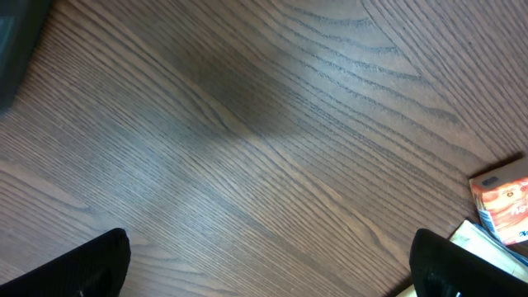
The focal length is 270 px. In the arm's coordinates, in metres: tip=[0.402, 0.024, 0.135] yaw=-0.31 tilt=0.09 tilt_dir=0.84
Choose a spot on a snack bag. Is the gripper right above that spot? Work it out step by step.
Snack bag: at (499, 188)
Where the gripper would land: (258, 127)
Gap right in the picture ≈ 0.213 m
Gap up in the picture ≈ -0.049 m
Picture right, in the arm's axes = (cos(yaw), sin(yaw)) = (cos(-0.31), sin(-0.31)) = (0.952, -0.305)
Picture up, in the arm's axes = (-sin(yaw), cos(yaw)) = (0.305, 0.952)
Move = gap right · picture right + gap up · picture up = 0.213 · (0.952, -0.305) + (-0.049) · (0.305, 0.952) = (0.188, -0.112) m
Goal = tip + move = (0.402, 0.024) + (0.188, -0.112) = (0.590, -0.088) m
Distance to move = √(0.188² + (-0.112)²) = 0.219 m
Lined up (within 0.02 m)? 0.219 ≥ 0.02, so no
